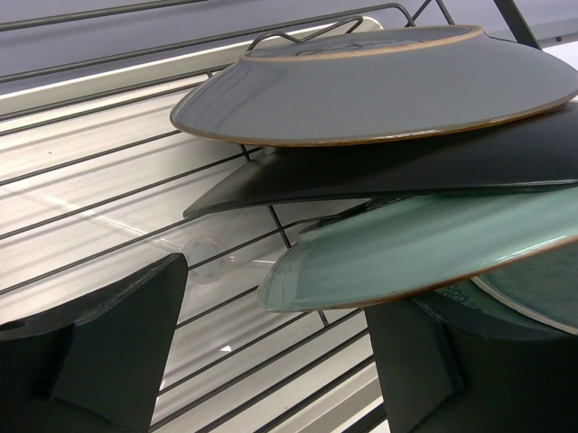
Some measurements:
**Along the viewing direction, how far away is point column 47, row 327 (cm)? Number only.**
6.8

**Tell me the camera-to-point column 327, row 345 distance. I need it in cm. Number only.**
26.0

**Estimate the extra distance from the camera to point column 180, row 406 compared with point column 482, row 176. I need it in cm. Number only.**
13.3

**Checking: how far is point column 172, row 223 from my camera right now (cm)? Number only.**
25.0

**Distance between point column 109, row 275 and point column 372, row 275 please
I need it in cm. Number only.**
19.8

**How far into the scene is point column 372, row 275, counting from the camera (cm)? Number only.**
9.3

